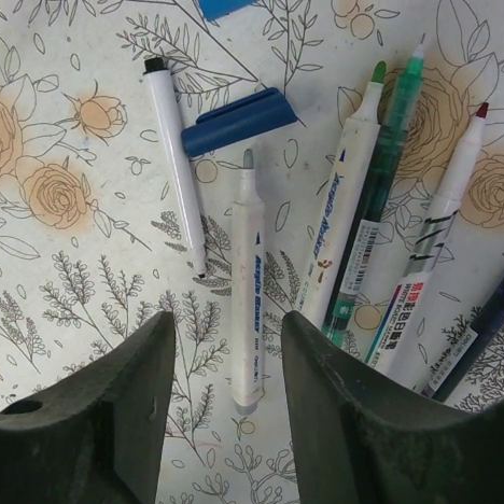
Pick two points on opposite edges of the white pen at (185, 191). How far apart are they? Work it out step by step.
Actual size ≈ 8.3 cm
Edges: (153, 57), (205, 272)
Apparent size = √((205 − 153)² + (272 − 57)²) = 221 px
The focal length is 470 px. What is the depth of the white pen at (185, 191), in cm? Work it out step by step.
Depth = focal length × actual size ÷ apparent size = 470 × 8.3 ÷ 221 = 17.7 cm
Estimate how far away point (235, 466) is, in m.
0.224
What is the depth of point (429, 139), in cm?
17.0
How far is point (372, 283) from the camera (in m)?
0.189
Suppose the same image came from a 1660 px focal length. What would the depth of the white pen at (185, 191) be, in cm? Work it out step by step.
Depth = focal length × actual size ÷ apparent size = 1660 × 8.3 ÷ 221 = 62.3 cm
